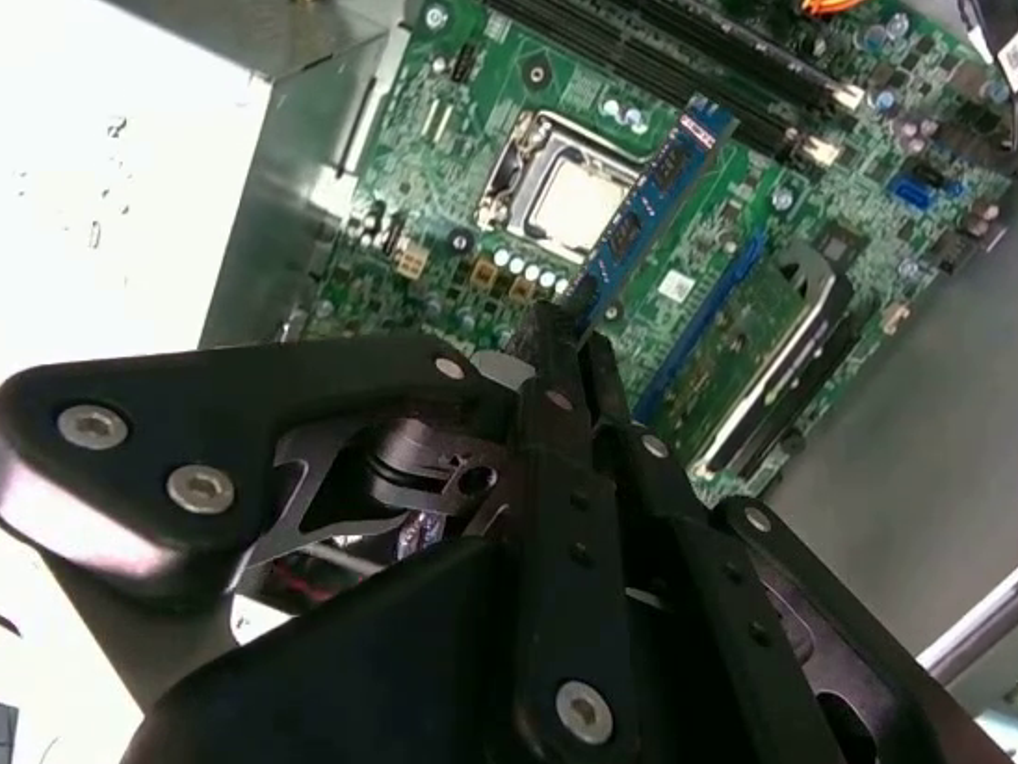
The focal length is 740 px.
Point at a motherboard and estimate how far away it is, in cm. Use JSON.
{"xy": [545, 82], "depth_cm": 28.8}
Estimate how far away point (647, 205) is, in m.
0.151
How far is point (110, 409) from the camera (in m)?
0.077
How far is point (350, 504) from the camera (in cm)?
11.1
